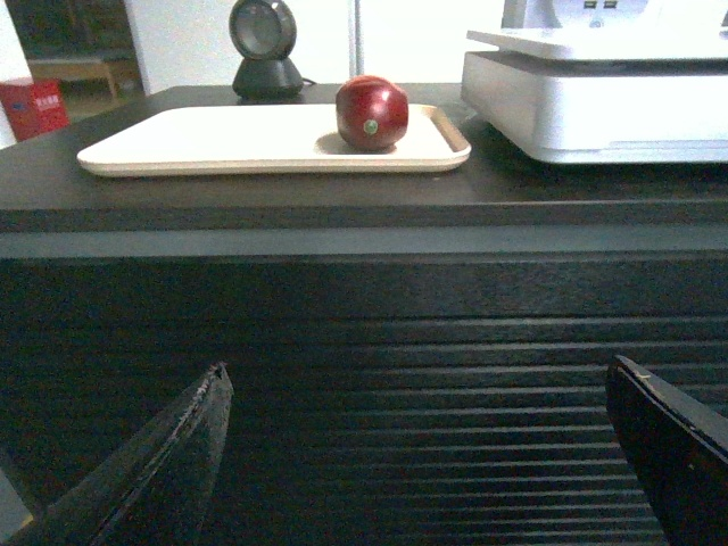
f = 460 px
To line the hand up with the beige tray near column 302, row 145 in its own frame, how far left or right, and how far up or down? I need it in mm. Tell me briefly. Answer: You'd move 75 millimeters to the left and 37 millimeters down.
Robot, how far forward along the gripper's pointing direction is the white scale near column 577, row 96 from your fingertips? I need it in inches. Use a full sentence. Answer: Looking down the gripper's axis, the fingertips are behind the white scale near column 577, row 96 by 9.0 inches.
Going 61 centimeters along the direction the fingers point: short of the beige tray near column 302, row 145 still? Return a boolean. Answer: false
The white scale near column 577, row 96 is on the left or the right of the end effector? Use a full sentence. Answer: With the gripper as reference, the white scale near column 577, row 96 sits to the right.
